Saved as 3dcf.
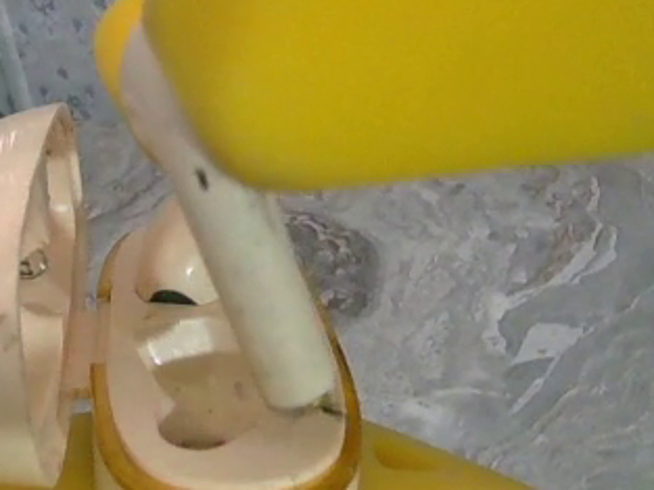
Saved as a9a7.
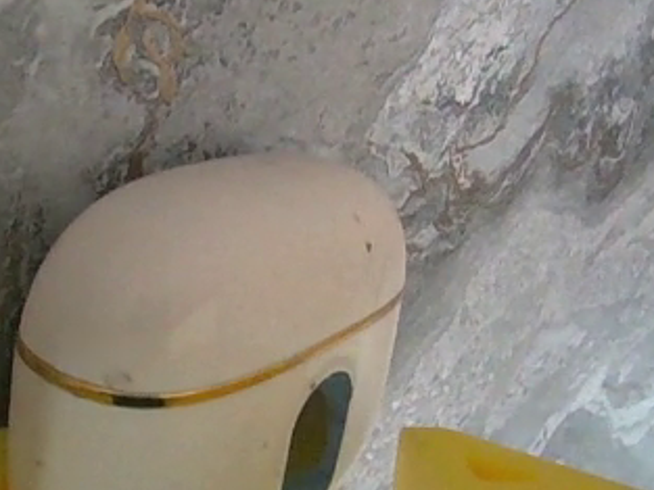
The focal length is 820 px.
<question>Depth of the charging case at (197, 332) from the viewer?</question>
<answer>Roughly 2.6 in.</answer>
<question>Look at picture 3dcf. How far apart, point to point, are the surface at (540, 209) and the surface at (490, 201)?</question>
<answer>Roughly 1.1 in.</answer>
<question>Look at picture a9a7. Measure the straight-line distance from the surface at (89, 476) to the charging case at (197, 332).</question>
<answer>Roughly 0.6 in.</answer>
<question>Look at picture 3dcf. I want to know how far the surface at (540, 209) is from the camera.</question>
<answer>Roughly 18.9 in.</answer>
